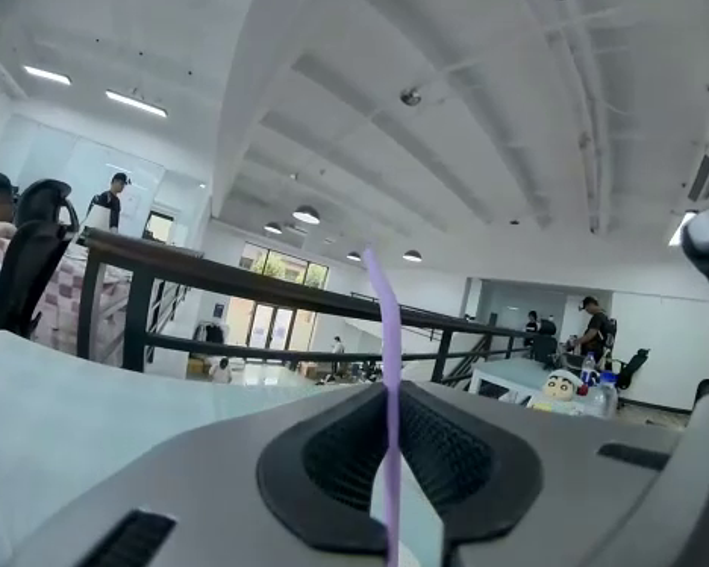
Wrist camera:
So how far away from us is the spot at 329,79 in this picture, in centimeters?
251.3 centimeters

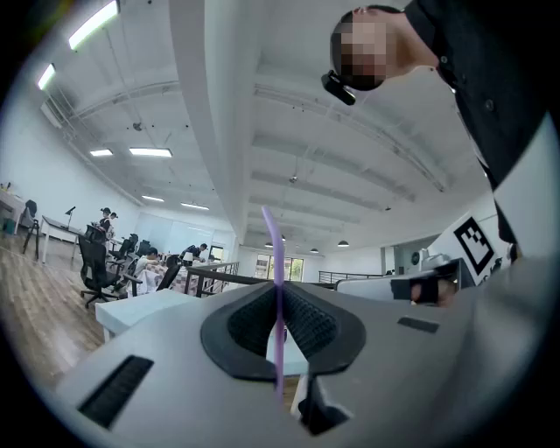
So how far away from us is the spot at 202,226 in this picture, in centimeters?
529.3 centimeters

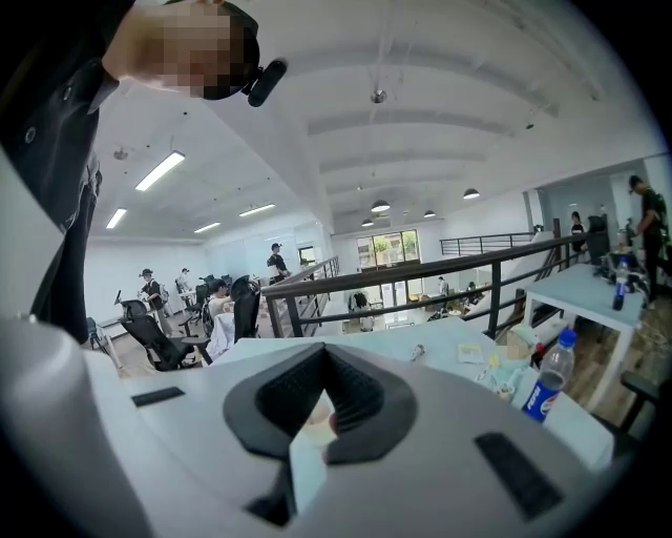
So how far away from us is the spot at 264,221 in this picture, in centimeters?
523.0 centimeters

